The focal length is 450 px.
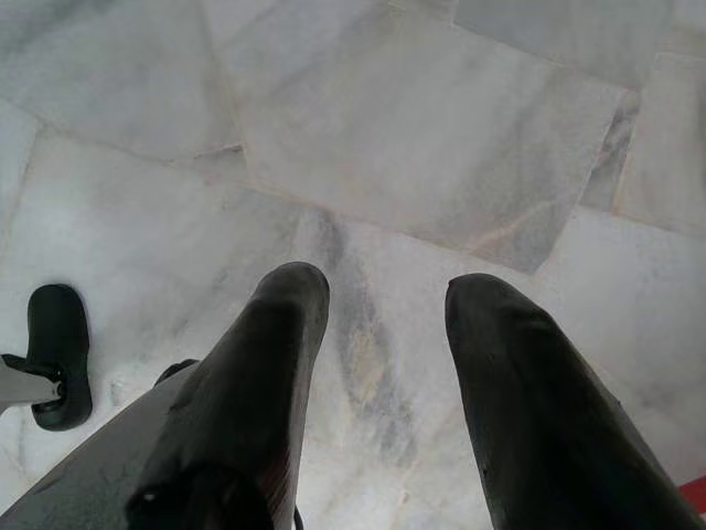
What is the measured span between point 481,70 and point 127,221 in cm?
57.6

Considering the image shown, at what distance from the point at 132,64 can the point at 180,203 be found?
0.213 m

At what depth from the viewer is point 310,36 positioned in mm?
663

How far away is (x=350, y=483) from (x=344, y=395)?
12.8 centimetres

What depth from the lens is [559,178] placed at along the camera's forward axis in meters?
0.684

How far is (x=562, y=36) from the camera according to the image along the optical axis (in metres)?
0.689

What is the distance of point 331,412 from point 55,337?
392 mm

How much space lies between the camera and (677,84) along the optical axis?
0.698m

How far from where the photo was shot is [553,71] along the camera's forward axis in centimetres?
68.7

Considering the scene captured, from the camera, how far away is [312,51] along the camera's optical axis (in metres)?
0.663

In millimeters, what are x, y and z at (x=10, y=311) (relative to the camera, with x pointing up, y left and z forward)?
(-70, 476, 618)

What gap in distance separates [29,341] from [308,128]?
0.485 m

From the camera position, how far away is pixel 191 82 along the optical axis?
64.5cm

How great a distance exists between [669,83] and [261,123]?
0.645 metres

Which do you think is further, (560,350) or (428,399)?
(428,399)

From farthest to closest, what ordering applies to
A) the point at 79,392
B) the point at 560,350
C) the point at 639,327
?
the point at 639,327, the point at 79,392, the point at 560,350

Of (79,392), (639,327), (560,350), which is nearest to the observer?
(560,350)

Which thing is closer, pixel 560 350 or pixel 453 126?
pixel 560 350

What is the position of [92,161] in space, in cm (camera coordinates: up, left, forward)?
(14.3, 36.9, 63.0)

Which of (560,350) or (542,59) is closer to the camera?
(560,350)

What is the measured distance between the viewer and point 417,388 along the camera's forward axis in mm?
658

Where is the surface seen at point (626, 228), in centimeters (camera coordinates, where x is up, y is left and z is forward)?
(5.3, -43.2, 68.8)

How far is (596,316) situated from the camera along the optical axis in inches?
26.84
